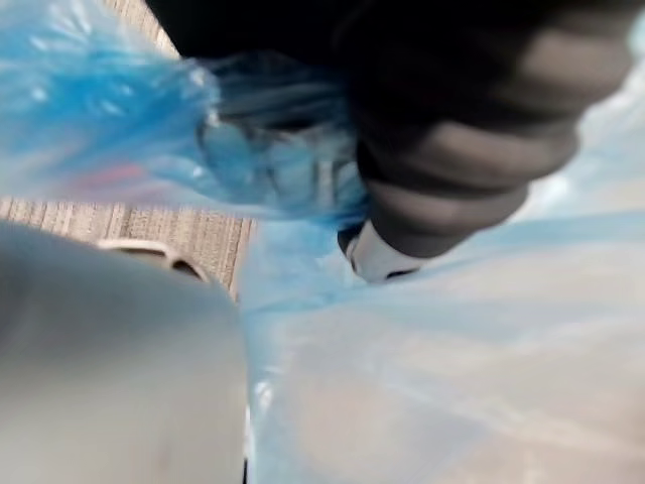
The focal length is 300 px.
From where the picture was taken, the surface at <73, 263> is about 77 mm away.
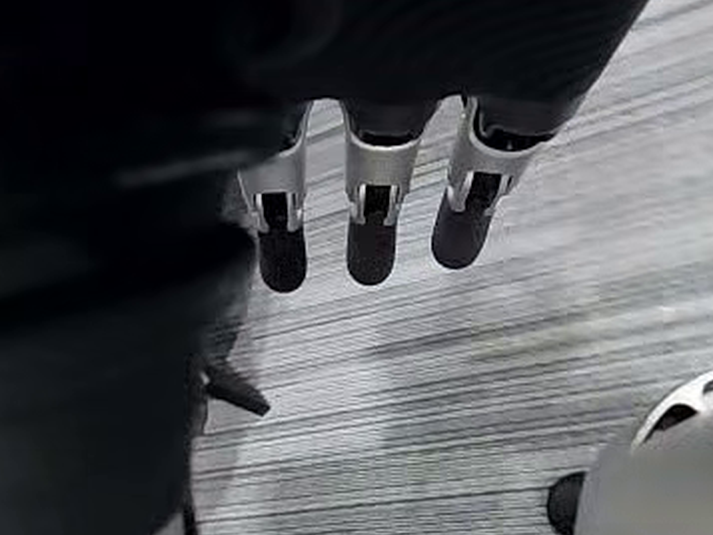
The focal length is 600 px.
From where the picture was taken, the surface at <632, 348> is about 545 mm away.
